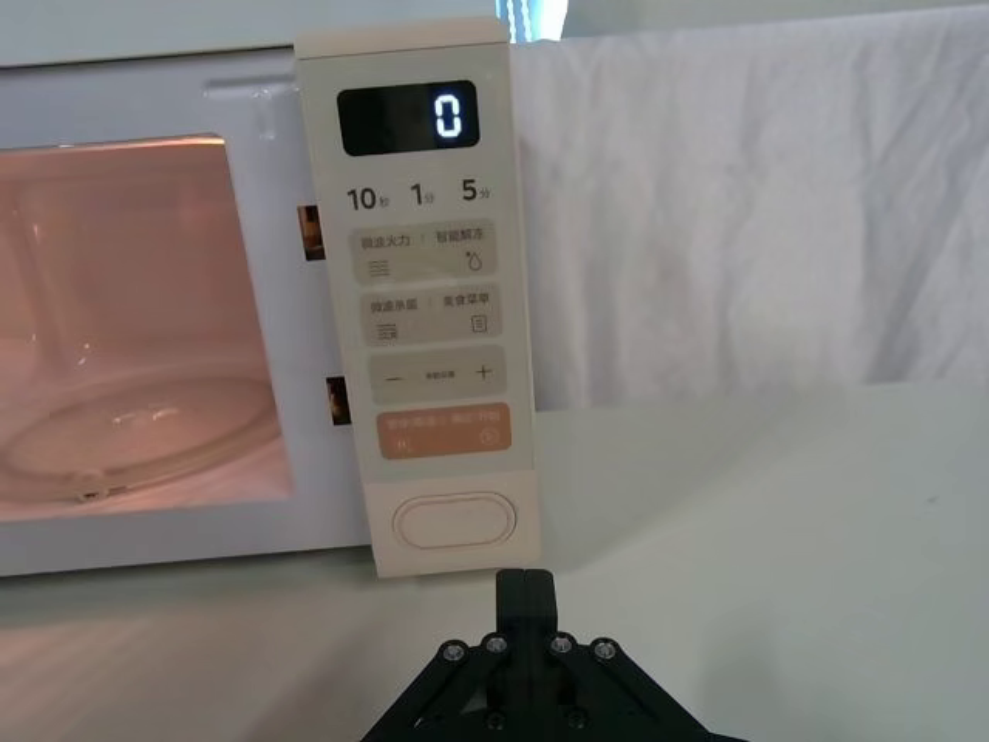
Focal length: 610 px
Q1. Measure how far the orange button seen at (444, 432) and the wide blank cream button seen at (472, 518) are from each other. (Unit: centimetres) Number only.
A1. 4.6

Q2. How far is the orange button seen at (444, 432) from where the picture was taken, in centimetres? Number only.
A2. 26.9

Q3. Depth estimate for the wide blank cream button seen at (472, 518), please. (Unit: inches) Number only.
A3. 11.2

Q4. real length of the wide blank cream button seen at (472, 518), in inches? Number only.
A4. 2.2

